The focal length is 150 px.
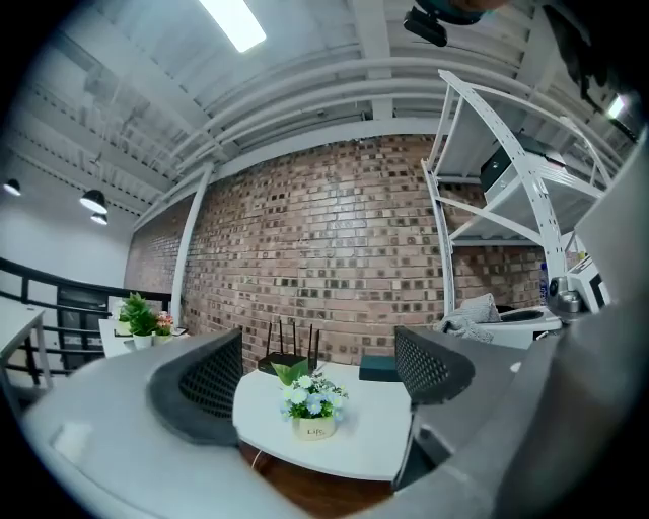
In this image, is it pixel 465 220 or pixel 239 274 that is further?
pixel 239 274

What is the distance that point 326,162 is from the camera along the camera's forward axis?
1086mm

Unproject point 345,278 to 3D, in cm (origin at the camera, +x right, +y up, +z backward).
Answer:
(11.4, -12.1, -85.5)

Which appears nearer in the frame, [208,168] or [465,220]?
[465,220]

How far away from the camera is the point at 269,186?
1.20 metres

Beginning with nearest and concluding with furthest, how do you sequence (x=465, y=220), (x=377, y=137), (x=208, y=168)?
(x=465, y=220)
(x=377, y=137)
(x=208, y=168)

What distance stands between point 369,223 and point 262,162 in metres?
1.23

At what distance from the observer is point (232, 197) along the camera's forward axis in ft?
4.34

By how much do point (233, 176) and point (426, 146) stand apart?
1840 mm

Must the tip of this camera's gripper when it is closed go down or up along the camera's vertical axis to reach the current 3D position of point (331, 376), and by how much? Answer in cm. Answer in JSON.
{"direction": "down", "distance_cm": 51.0}

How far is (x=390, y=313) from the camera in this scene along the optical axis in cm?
74.4

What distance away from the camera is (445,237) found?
68.8 cm

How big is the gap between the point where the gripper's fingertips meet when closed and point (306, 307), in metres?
0.82

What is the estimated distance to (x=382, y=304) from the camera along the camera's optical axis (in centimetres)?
76.8

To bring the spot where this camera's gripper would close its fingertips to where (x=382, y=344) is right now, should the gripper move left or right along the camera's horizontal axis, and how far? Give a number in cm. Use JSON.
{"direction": "right", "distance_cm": 29.7}

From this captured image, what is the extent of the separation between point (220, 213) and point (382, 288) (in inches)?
62.17

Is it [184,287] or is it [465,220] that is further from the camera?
[184,287]

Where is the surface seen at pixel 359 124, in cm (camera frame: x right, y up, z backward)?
(30.6, 118.7, -109.5)

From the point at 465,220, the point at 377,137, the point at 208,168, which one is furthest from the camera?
the point at 208,168

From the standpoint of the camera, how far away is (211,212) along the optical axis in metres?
1.39

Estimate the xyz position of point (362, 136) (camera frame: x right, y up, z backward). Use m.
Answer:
(0.308, 0.997, -1.053)

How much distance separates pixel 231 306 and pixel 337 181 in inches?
47.84

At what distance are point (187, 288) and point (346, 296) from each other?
162.3cm

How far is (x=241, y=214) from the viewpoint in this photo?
1.22m

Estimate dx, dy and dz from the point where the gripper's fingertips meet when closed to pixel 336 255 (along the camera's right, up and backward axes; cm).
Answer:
(5.7, 5.9, -79.0)

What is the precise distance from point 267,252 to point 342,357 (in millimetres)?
826

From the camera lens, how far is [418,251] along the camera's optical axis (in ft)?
2.53
